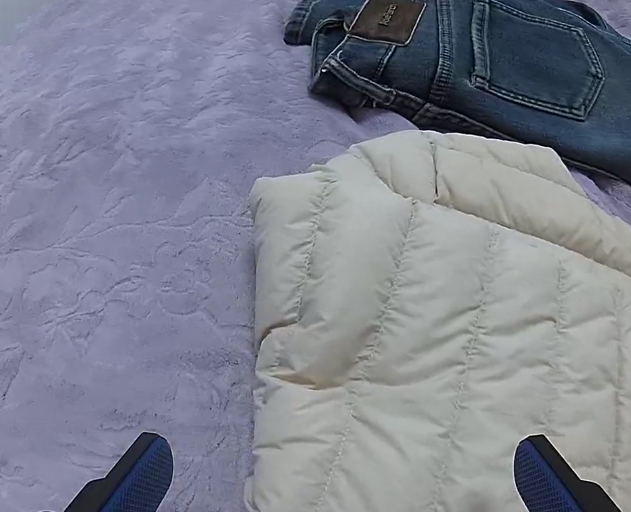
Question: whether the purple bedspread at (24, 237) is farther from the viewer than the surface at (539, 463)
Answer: Yes.

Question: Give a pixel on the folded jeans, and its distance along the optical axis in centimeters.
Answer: (504, 57), 30.2 centimeters

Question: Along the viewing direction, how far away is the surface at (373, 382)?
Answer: 15.4 centimeters.

